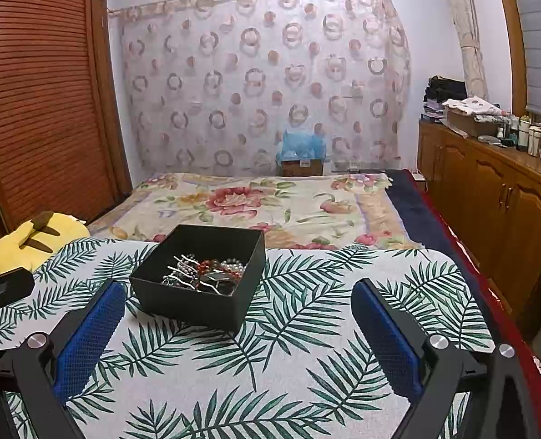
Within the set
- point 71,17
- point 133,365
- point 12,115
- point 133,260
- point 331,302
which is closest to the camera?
point 133,365

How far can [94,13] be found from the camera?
930mm

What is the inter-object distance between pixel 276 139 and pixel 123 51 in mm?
1532

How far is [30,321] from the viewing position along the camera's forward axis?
26.5 centimetres

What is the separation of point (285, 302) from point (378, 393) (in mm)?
156

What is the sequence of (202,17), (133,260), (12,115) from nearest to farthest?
(133,260) → (12,115) → (202,17)

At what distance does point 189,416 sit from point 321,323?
168 mm

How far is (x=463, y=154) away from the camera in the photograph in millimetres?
1376

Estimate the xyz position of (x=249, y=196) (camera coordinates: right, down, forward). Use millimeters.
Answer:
(-99, -109, 1327)

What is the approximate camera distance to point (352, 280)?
34.8cm

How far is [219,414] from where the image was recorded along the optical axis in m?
0.199

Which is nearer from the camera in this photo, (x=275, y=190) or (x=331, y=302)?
(x=331, y=302)

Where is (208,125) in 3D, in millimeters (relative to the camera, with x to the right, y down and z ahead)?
(-484, -751, 2104)

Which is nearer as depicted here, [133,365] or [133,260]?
[133,365]

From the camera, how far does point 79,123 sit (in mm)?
1021

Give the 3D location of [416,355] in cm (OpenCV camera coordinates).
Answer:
(4.5, 4.1, 6.9)

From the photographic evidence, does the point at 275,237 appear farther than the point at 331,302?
Yes

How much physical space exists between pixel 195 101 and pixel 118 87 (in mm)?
717

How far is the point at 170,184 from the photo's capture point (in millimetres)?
1426

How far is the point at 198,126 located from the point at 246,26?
2.943ft

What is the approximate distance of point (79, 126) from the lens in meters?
1.027

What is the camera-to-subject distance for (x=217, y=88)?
1971mm

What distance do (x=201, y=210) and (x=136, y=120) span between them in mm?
1442
